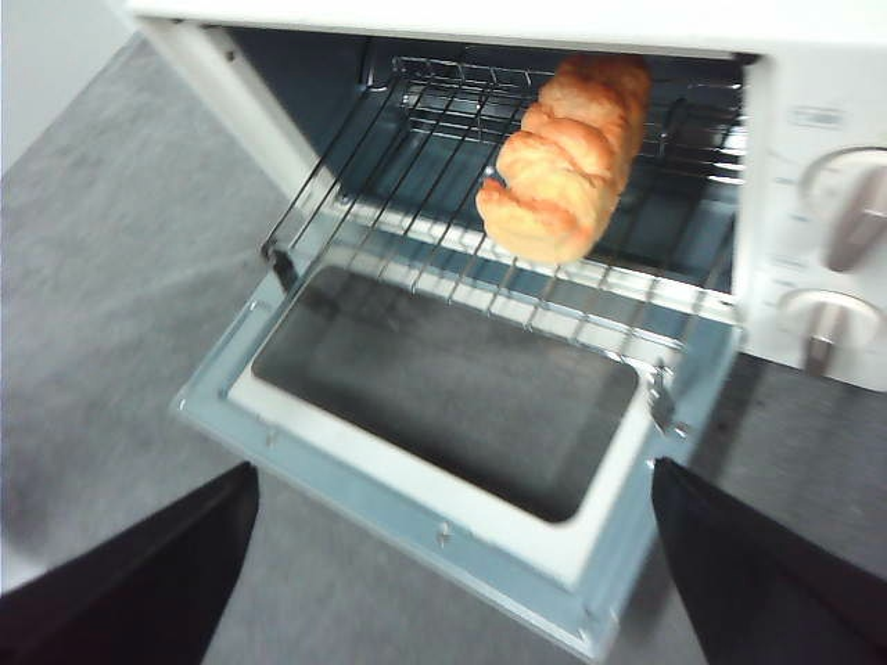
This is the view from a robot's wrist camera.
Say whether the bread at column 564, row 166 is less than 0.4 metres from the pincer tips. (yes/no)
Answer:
yes
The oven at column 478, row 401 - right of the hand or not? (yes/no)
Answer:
yes
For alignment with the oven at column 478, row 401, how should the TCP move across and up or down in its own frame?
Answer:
0.5 inches to the right, 3.9 inches down
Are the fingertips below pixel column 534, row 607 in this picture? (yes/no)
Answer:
no
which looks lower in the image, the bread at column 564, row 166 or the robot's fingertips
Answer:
the robot's fingertips
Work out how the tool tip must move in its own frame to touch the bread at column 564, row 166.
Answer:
1.9 inches to the right, 1.6 inches up, 7.0 inches forward
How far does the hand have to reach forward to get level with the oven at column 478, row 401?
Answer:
8.8 inches
